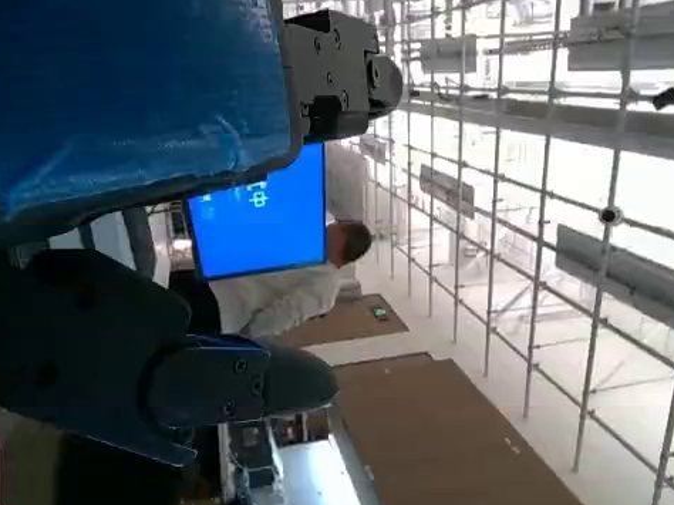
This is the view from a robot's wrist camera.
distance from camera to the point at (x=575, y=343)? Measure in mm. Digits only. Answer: 3065
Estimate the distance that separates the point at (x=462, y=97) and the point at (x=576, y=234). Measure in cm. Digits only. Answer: 119.0
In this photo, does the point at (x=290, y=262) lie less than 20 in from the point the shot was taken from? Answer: no
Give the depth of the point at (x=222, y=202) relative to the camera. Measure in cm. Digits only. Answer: 122.3
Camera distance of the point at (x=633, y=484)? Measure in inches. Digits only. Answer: 100.7
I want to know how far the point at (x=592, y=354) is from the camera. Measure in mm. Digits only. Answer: 2911
